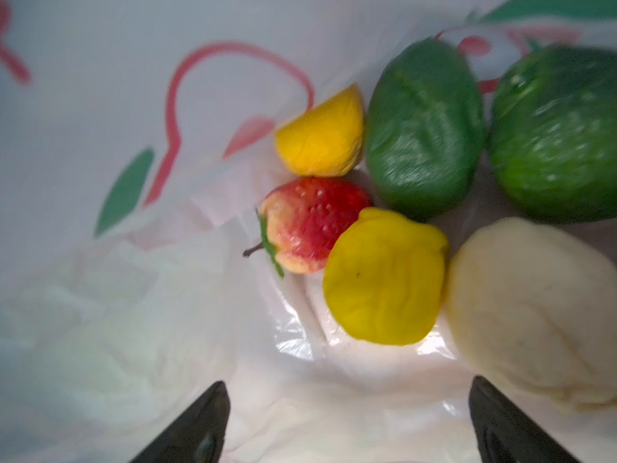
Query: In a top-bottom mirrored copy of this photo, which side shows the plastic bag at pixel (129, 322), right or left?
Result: Left
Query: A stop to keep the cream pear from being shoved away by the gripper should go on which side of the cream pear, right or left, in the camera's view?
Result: Right
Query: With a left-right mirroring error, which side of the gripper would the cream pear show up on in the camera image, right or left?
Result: Left
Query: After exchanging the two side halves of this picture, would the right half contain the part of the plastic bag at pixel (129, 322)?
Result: Yes
